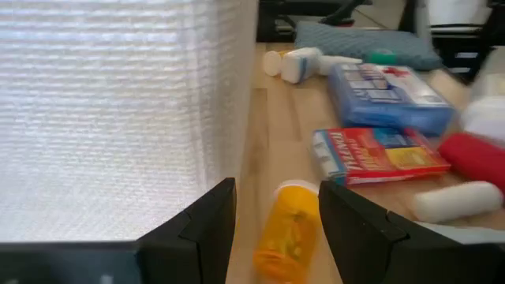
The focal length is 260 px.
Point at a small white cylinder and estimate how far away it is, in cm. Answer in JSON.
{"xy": [301, 59], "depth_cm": 50.0}
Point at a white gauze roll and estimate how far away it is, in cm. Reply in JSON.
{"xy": [470, 198], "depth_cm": 25.1}
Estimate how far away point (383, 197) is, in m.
0.27
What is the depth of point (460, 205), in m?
0.25
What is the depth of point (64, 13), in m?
0.09
